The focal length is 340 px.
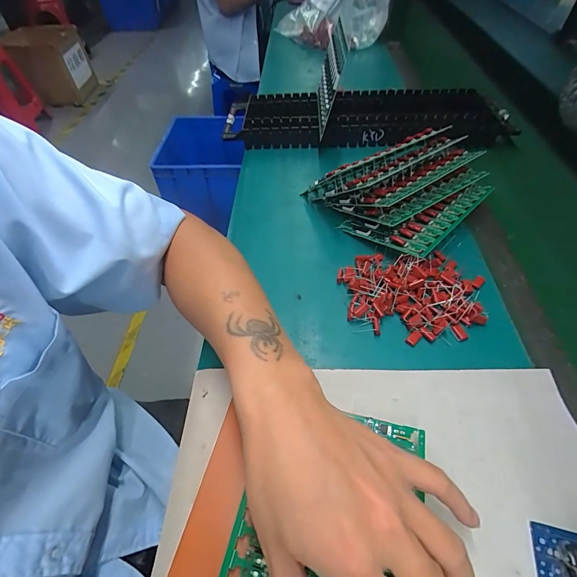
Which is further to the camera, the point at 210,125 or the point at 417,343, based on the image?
the point at 210,125

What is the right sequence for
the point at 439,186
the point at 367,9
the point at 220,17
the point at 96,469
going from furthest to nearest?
the point at 220,17 > the point at 367,9 > the point at 439,186 > the point at 96,469

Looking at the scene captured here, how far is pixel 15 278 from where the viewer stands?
24.1cm

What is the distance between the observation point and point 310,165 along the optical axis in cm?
52.0

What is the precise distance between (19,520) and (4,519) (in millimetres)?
11

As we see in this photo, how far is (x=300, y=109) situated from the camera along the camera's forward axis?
0.564 metres

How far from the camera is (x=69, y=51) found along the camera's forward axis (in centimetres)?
217.3

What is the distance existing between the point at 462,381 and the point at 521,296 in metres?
0.131

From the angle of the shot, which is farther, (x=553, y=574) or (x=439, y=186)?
(x=439, y=186)

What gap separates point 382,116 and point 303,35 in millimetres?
433

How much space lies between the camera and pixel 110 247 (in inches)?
10.52

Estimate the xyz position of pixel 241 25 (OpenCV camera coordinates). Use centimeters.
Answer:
(-18.2, -101.4, 131.1)

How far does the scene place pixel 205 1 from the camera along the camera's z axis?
4.266 feet

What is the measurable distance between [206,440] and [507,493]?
0.225 meters

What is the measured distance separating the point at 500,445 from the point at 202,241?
30.0cm

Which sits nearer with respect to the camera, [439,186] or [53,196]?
[53,196]

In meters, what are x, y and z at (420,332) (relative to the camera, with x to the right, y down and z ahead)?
(0.126, 0.042, 0.325)

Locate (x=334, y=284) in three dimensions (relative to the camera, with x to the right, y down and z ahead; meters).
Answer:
(0.050, -0.004, 0.372)

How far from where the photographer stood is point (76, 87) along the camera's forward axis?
2142 mm

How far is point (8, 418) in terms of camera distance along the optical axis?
25.7 centimetres

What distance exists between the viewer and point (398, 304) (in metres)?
0.341

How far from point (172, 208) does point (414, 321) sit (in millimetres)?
258

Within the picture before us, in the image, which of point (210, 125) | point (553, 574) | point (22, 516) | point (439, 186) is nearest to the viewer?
point (553, 574)
